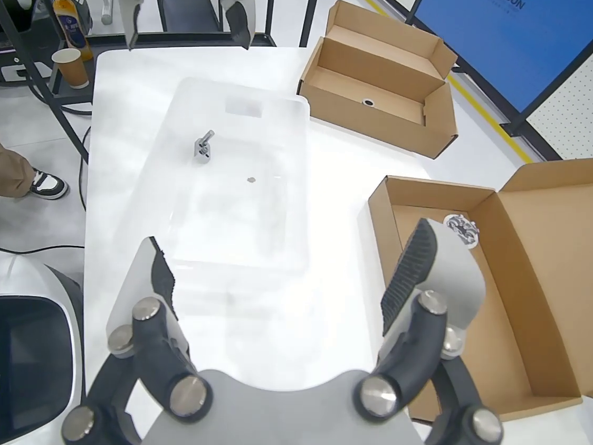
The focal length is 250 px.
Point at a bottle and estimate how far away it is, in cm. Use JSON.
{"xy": [67, 22], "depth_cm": 71.7}
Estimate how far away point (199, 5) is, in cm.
188.0
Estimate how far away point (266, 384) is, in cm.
28.2
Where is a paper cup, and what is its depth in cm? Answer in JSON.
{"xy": [69, 68], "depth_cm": 69.7}
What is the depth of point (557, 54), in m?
1.315
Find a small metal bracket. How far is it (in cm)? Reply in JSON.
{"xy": [204, 147], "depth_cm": 42.3}
